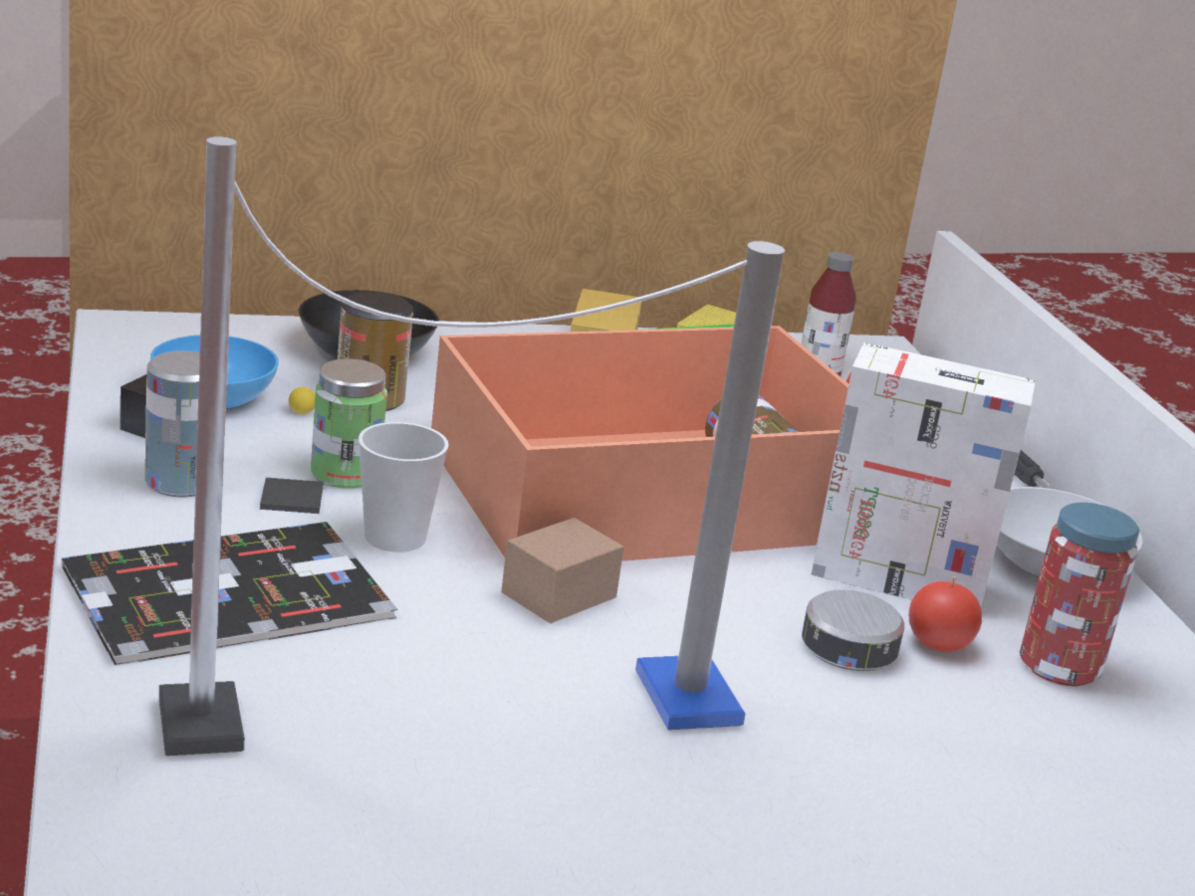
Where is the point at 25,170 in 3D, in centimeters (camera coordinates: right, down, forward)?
(-121.1, -58.7, 374.7)

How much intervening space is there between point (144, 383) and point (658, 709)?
2.136 ft

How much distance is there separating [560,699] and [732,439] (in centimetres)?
25.9

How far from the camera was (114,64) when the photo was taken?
77.42 inches

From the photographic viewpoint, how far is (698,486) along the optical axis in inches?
63.82

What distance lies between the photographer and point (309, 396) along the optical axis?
71.36 inches

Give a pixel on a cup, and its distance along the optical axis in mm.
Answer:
(399, 483), 1550 mm

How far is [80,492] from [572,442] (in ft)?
1.644

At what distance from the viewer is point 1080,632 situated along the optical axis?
1494 mm

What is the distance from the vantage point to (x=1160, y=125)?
4.750 metres

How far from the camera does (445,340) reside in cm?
173.8

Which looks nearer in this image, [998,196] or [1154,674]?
[1154,674]

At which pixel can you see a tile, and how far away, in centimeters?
(292, 495), 164.9 centimeters

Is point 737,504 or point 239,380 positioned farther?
point 239,380

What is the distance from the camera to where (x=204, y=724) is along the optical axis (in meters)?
1.291

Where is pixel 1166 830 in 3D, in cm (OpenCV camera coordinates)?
(43.3, 29.1, 134.6)

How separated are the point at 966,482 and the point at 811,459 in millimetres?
155

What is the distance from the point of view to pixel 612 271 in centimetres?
221.2

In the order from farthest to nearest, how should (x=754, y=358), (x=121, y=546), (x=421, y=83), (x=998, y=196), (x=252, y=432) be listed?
(x=998, y=196)
(x=421, y=83)
(x=252, y=432)
(x=121, y=546)
(x=754, y=358)
